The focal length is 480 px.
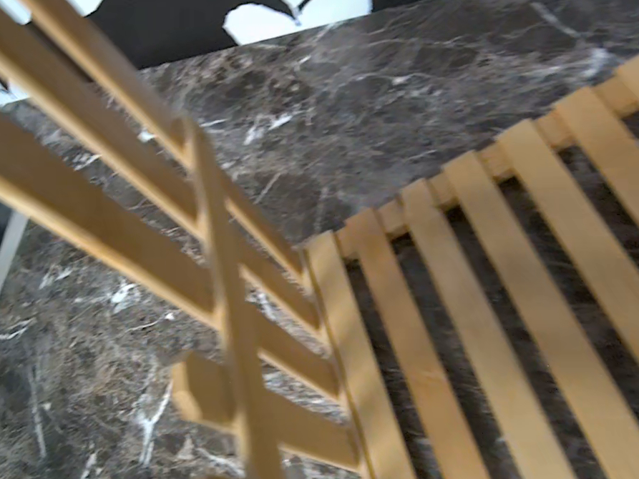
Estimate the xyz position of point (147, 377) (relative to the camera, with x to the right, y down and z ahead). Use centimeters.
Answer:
(-13.5, 10.1, 35.2)

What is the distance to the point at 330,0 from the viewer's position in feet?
1.44

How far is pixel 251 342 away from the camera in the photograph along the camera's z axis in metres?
0.18

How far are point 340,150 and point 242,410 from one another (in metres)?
0.25

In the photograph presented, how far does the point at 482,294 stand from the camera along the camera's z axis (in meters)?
0.26

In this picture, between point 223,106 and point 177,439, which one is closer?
point 177,439

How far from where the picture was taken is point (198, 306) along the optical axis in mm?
168

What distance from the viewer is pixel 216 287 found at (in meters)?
0.18

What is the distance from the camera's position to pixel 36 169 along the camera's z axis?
115mm

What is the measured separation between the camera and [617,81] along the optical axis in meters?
0.29

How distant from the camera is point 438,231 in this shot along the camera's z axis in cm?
29.0

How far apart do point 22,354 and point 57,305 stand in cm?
5.6

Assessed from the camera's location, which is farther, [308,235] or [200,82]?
[200,82]

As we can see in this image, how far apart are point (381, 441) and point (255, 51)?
0.35m

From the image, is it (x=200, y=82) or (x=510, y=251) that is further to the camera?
(x=200, y=82)

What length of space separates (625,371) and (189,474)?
25.4 cm

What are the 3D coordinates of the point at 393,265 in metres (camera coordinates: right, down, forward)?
(0.041, 0.016, 0.291)

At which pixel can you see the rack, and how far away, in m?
[615, 316], 0.238 m
